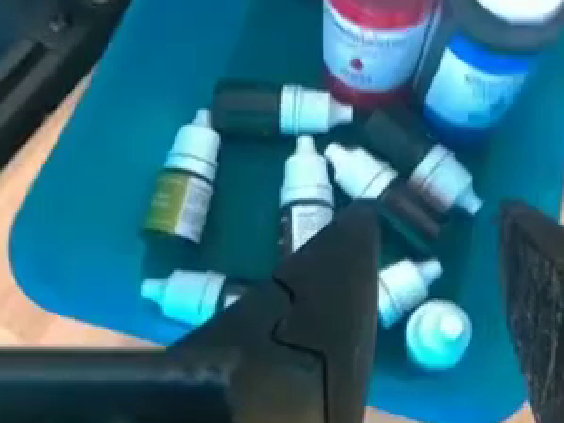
For the small bottle at <178, 210>, the width is 1.6 cm.
In this image, the depth of the teal tray is roughly 21.5 cm.
